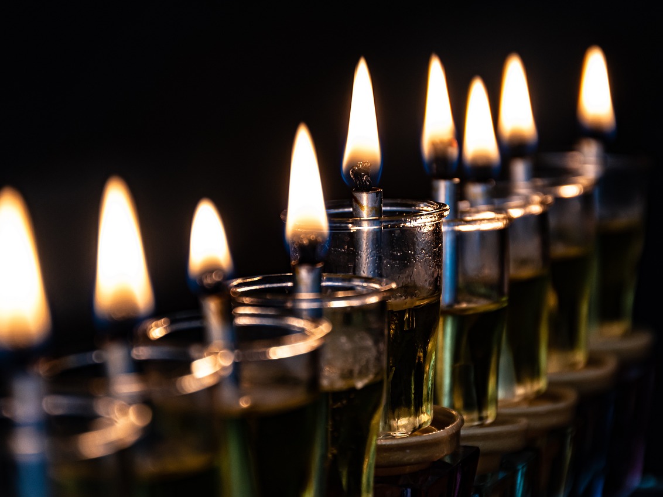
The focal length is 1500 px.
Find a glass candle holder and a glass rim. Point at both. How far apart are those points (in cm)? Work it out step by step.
Glass candle holder: pixel (409, 298), depth ≈ 30.2 cm
Glass rim: pixel (243, 349), depth ≈ 24.2 cm
Gap across the image ≈ 2.9 cm
Depth gap = 30.2 − 24.2 = 6.0 cm
Straight-line distance = √(gap across the image² + depth gap²) = √(2.9² + 6.0²) = 6.7 cm
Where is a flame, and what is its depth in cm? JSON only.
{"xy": [120, 259], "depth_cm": 25.3}
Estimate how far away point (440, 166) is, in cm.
33.0
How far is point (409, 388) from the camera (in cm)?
30.9
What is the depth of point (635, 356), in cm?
44.5
